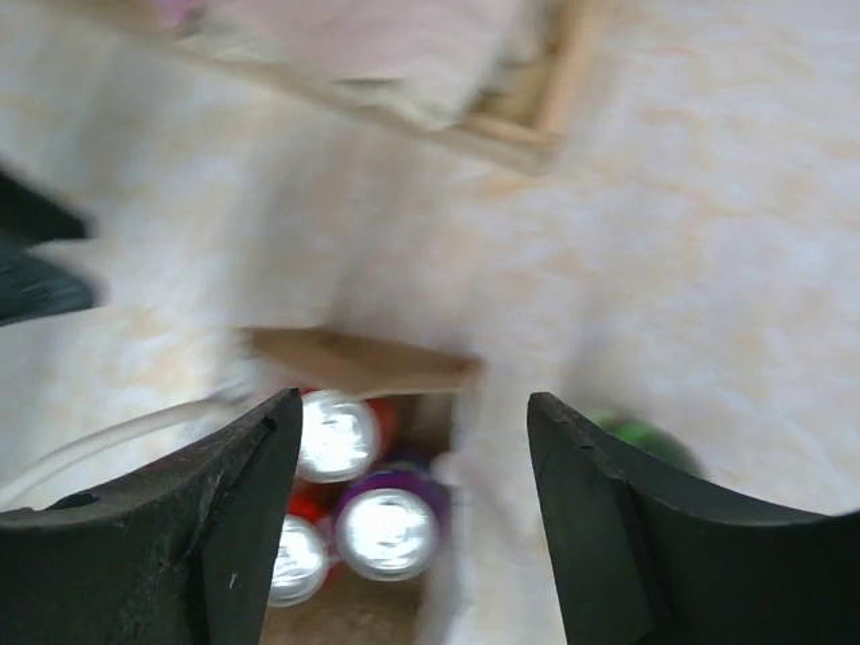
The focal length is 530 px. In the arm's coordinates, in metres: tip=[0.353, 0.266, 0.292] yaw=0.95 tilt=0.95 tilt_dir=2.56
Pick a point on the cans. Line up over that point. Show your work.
Cans: pixel (383, 524)
Going straight down, the gripper lands at: (435, 384)
Offset right in the picture ≈ -0.031 m
Offset up in the picture ≈ -0.082 m
Picture right, in the arm's axes = (cos(yaw), sin(yaw)) = (cos(0.95), sin(0.95)) = (0.582, 0.813)
Picture up, in the arm's axes = (-sin(yaw), cos(yaw)) = (-0.813, 0.582)
Move = offset right × picture right + offset up × picture up = -0.031 × (0.582, 0.813) + (-0.082) × (-0.813, 0.582) = (0.049, -0.073) m
Goal = tip + move = (0.353, 0.266) + (0.049, -0.073) = (0.402, 0.193) m
Distance to move = √(0.049² + (-0.073)²) = 0.088 m
Lined up before the move (within 0.02 m)? 0.088 ≥ 0.02, so no
